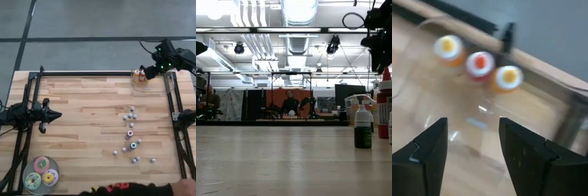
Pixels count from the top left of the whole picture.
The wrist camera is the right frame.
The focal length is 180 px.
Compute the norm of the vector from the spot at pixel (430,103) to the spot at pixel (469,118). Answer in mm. 72 millimetres
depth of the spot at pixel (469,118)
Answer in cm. 29.8 centimetres
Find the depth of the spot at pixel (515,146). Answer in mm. 90 millimetres
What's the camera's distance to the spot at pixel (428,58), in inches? 11.6 inches
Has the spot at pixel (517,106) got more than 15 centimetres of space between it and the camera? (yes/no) Yes
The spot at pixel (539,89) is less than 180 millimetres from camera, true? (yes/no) No
